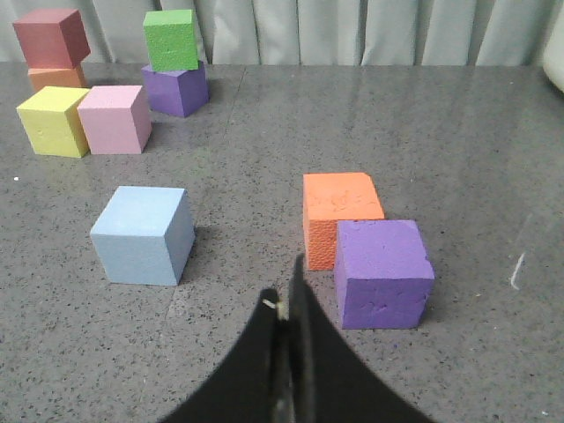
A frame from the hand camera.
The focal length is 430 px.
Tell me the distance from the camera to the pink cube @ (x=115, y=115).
Approximately 19.4 inches.

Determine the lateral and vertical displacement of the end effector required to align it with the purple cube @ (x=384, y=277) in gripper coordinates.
Right: 2.6 inches and down: 3.2 inches.

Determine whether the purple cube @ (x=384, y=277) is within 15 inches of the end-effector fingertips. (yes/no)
Yes.

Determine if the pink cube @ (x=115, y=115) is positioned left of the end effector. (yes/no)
Yes.

